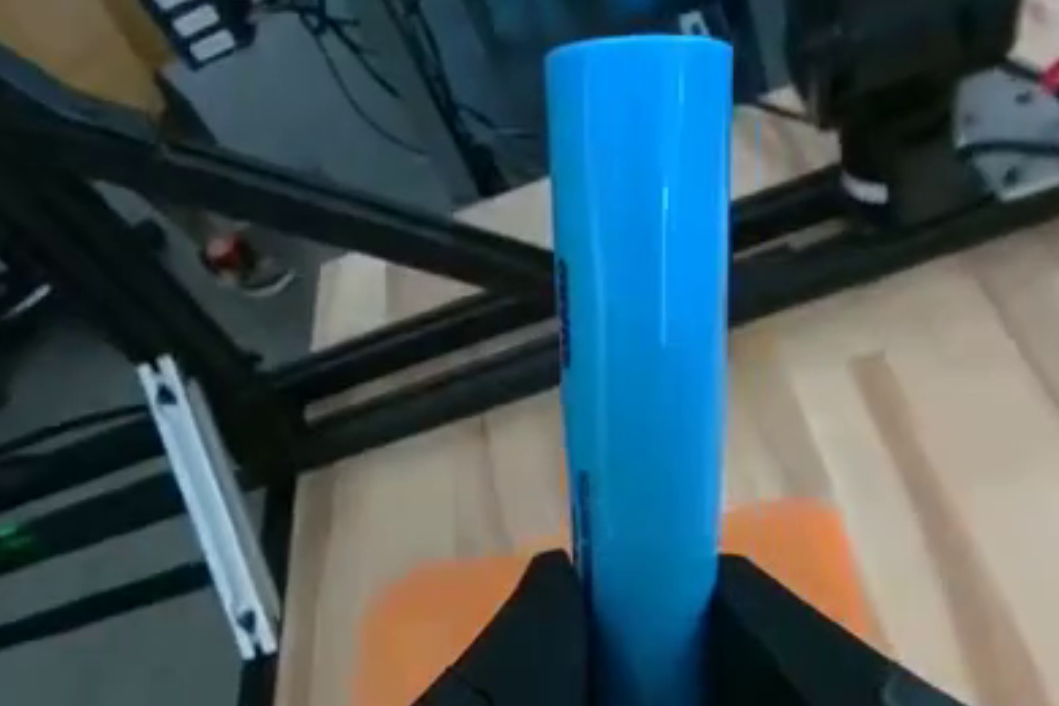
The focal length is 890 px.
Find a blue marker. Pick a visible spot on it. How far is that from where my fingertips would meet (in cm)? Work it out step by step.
Where the fingertips would meet: pixel (659, 603), depth: about 10.9 cm
Blue marker: pixel (636, 378), depth: about 8.6 cm
Ahead = object depth - fingertip depth = 8.6 - 10.9 = -2.3 cm
Right of the fingertips: about -0.4 cm
Down from the fingertips: about -2.6 cm
Distance = sqrt(ahead^2 + right^2 + down^2) = sqrt((-2.3)^2 + (-0.4)^2 + (-2.6)^2) = 3.5 cm
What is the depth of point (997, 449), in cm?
36.5
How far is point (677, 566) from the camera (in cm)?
9.1
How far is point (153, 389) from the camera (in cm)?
42.8
